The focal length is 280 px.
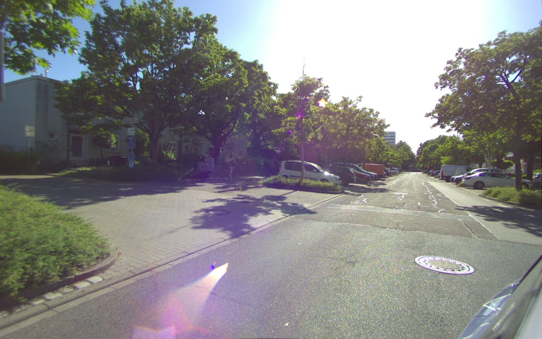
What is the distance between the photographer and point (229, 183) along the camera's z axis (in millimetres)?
15979

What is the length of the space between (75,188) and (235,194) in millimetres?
6200

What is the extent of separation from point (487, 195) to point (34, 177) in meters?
25.7

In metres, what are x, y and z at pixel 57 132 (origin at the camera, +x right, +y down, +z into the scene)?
(-15.70, -2.40, 20.96)

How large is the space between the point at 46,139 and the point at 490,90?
28450mm

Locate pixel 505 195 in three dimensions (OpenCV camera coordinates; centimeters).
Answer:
(1203, 140, 1417)

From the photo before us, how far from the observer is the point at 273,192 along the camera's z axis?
13428 mm

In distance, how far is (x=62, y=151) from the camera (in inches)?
835

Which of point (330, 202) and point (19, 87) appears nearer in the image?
point (330, 202)

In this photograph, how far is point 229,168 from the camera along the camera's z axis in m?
18.4

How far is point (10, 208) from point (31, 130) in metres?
18.3

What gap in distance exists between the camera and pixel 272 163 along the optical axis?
95.3ft

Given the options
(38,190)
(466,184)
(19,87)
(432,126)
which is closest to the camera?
(38,190)

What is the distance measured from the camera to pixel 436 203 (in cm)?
1136

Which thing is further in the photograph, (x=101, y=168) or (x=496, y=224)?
(x=101, y=168)

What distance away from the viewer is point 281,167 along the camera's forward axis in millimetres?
18418

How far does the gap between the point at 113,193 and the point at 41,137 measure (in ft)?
49.3

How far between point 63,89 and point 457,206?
2000 centimetres

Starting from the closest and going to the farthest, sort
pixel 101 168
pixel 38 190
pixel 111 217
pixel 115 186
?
pixel 111 217 < pixel 38 190 < pixel 115 186 < pixel 101 168

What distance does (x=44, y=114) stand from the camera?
20.1 m

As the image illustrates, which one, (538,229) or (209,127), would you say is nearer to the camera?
(538,229)

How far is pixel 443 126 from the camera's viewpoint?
17015 millimetres

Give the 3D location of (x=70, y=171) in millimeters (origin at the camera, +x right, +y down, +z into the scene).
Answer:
(-12987, 316, 18441)
